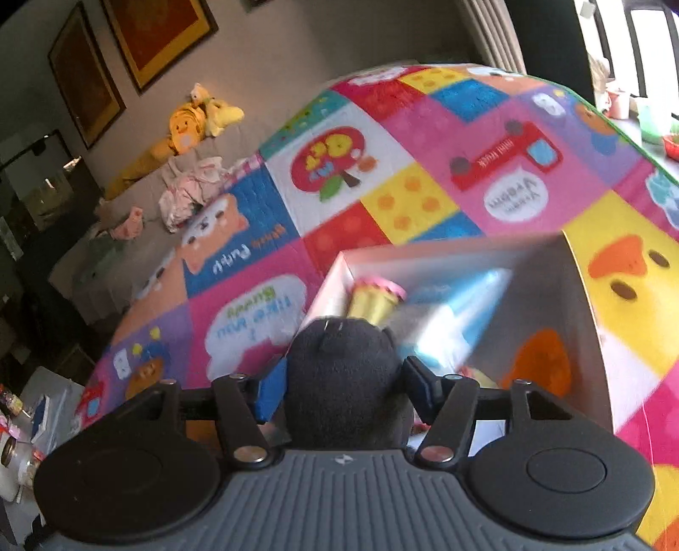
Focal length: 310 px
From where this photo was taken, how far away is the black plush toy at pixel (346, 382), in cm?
Estimated at 13.7 cm.
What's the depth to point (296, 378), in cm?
I'd say 14.8 cm.
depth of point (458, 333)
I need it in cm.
Point (458, 333) sits about 19.9 cm away.
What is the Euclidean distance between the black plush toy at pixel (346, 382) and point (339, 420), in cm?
Close to 1.8 cm.
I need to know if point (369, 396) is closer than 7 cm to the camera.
No
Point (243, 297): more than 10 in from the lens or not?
Yes
